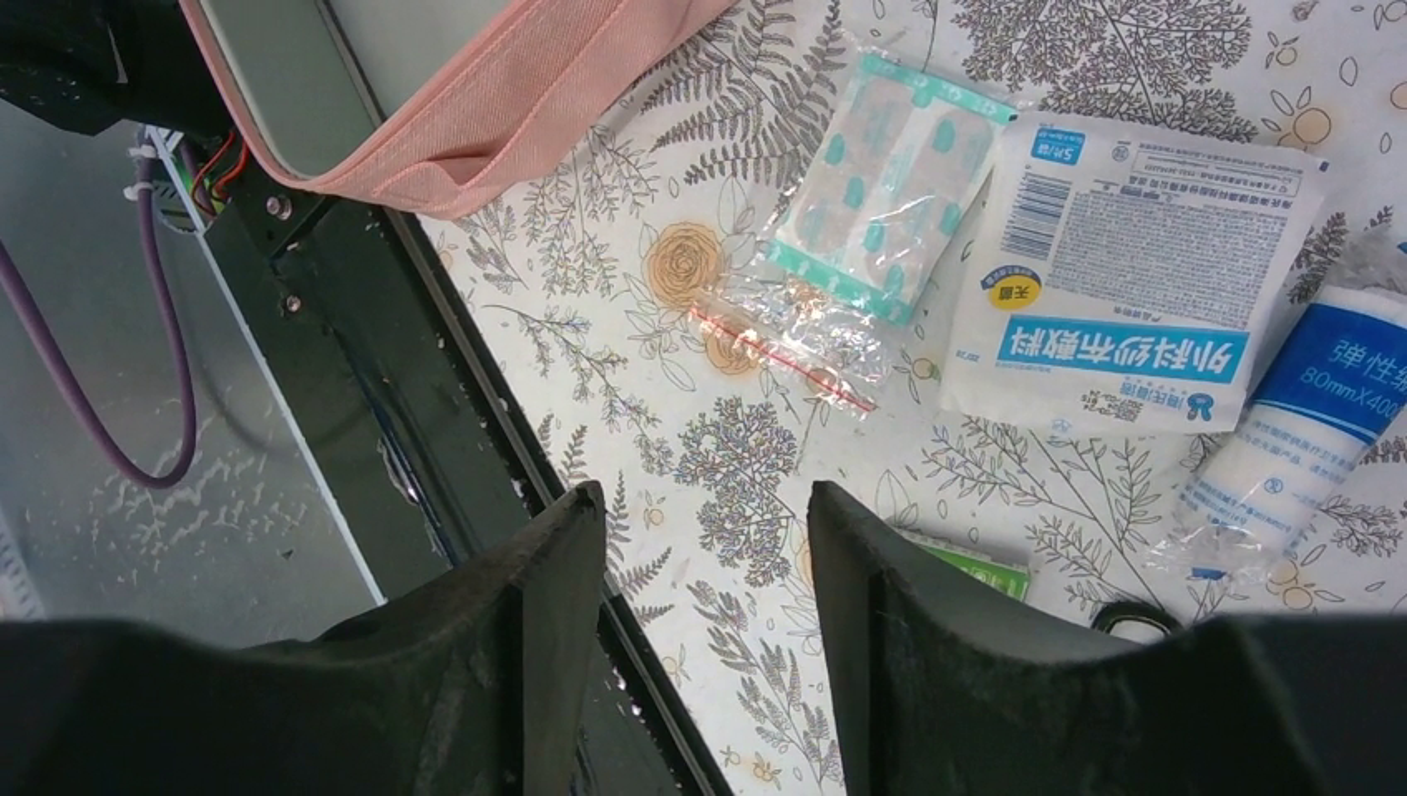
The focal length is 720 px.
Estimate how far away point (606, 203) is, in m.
0.335
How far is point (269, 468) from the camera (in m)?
0.439
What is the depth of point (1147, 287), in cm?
23.9
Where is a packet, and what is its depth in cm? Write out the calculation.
Pixel: (1145, 223)
Opposite edges: (1103, 433), (1164, 129)
Size in the image = sqrt((1164 - 1103)^2 + (433 - 129)^2) = 310 px
Actual size ≈ 10.3 cm
Depth = focal length * actual size / size in the image = 720 * 10.3 / 310 = 23.9 cm
